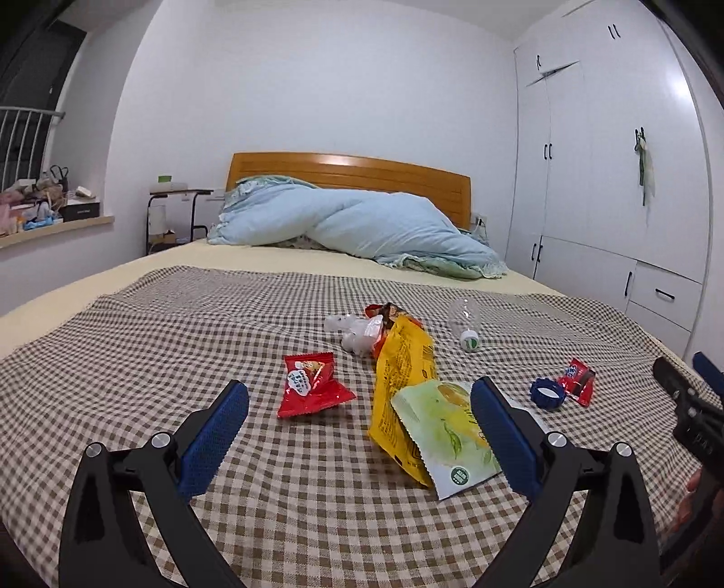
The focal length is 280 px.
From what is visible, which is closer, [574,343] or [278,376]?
[278,376]

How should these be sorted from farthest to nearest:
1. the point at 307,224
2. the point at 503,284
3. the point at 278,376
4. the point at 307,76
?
the point at 307,76 → the point at 307,224 → the point at 503,284 → the point at 278,376

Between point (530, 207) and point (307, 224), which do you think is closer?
point (307, 224)

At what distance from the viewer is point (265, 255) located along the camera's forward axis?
41.01 inches

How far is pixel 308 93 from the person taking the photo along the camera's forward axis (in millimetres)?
1562

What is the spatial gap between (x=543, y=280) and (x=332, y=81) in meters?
2.030

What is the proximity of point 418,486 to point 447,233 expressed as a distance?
39.75 inches

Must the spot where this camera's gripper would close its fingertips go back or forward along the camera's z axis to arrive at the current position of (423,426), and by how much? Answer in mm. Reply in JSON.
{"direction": "forward", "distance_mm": 67}

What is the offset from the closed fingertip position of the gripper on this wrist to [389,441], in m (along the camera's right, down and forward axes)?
(0.022, 0.060, 0.045)

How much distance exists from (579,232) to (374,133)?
4.876ft

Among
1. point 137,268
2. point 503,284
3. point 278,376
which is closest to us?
point 278,376

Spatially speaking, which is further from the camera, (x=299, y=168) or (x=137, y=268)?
(x=299, y=168)

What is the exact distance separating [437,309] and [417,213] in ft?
2.099

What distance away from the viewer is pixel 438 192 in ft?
5.836

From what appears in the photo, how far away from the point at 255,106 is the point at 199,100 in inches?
20.40

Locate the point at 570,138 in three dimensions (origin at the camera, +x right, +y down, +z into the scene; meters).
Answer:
(1.333, -1.041, 1.127)

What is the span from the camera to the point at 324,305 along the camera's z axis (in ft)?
1.777

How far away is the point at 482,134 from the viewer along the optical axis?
67.38 inches

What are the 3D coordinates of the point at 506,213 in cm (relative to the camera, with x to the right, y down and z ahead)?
(117.7, -72.5, 191.1)

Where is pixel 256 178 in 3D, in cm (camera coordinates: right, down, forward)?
(-62.2, -76.9, 150.6)

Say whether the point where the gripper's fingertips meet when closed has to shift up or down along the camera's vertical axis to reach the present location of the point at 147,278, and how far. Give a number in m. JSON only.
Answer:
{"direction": "up", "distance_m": 0.099}

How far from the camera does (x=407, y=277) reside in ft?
2.942

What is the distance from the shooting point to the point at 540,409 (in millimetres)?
270

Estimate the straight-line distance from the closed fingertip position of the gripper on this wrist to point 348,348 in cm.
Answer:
23.3

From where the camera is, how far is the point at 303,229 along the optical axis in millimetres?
1268

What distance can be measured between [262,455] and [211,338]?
20.4 cm

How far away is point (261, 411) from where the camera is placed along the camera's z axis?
0.751 feet
